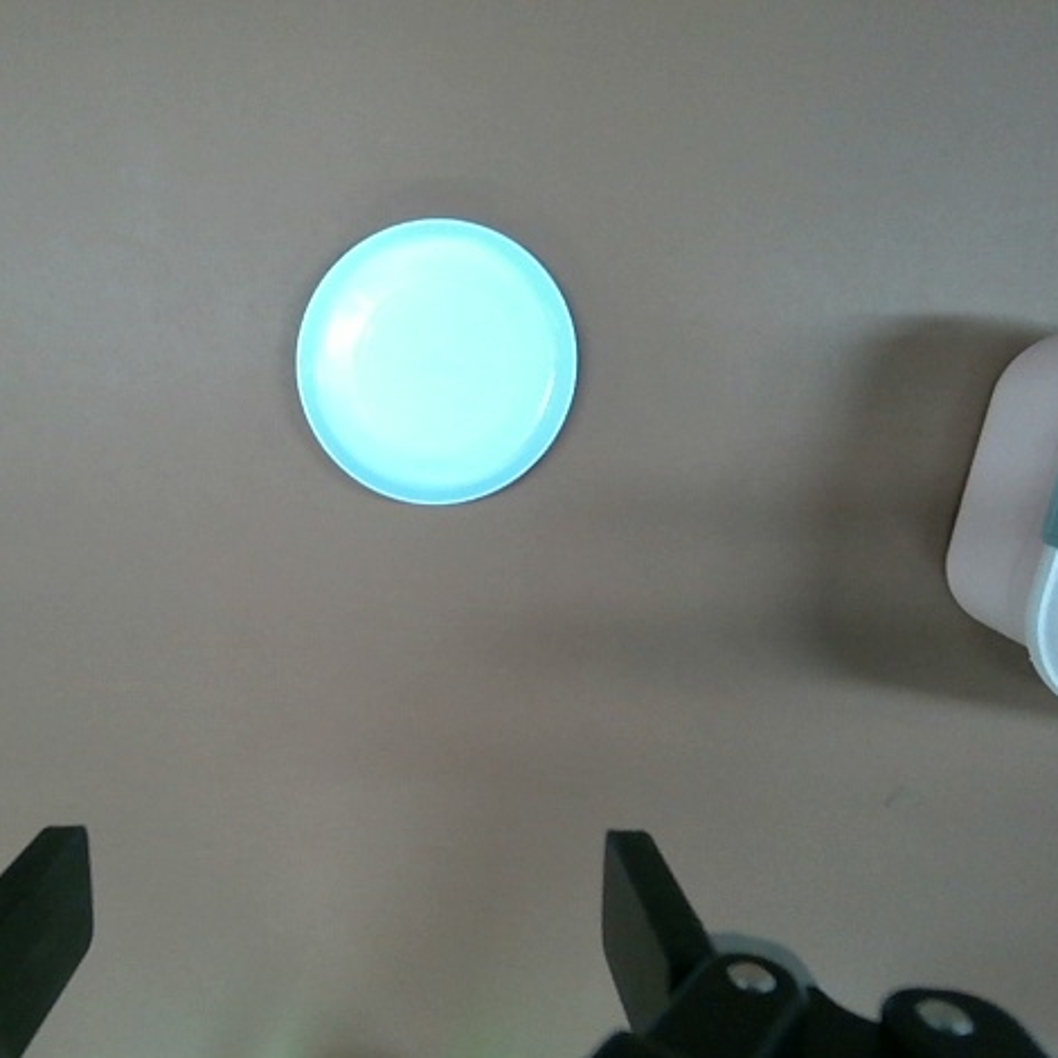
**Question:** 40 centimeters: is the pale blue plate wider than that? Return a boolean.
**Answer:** false

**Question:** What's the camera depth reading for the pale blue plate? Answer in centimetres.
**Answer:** 58.3

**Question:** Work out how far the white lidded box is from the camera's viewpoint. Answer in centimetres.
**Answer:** 45.0

